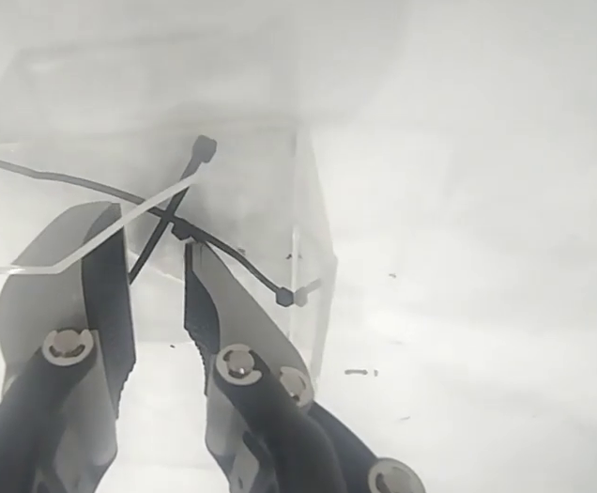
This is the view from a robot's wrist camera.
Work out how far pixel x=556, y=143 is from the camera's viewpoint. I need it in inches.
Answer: 4.5in
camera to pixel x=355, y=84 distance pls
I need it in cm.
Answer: 9.8cm
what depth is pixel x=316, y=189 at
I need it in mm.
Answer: 117mm
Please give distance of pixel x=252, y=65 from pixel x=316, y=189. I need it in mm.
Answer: 36mm
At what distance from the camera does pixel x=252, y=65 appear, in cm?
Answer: 9.3cm
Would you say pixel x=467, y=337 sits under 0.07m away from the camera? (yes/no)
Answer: no
